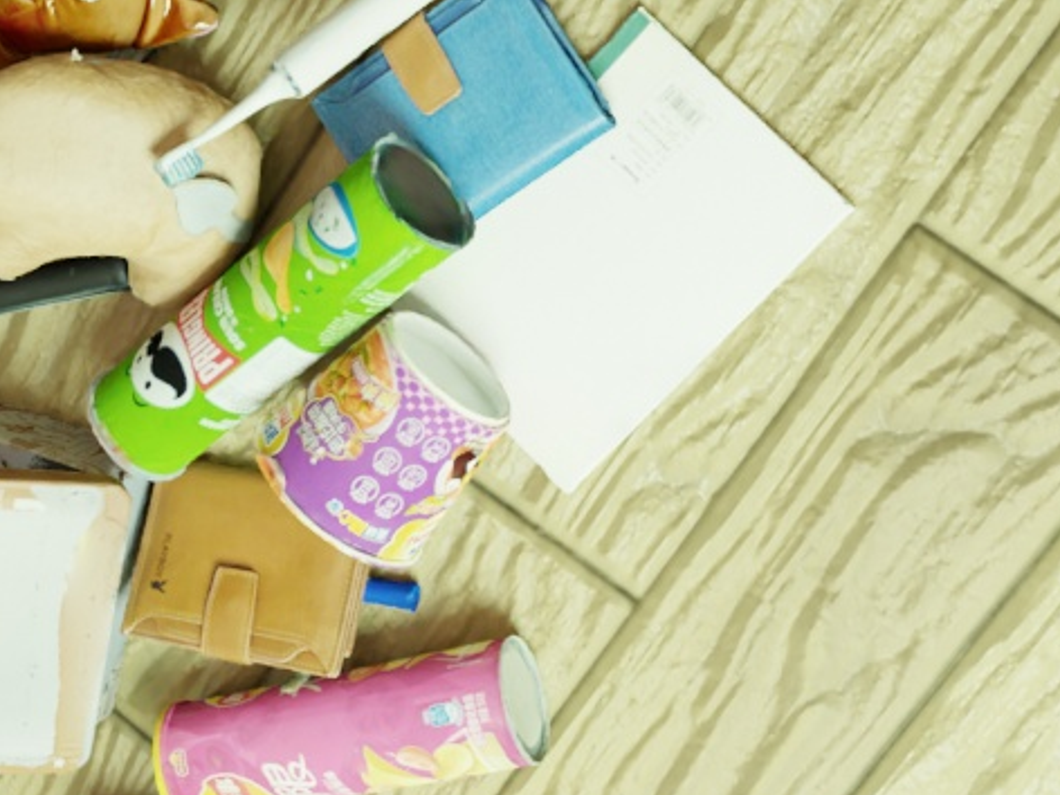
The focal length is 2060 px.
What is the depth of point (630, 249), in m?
1.056
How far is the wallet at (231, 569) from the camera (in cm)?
113.7
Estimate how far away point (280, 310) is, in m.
1.048
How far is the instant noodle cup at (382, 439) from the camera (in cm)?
106.4
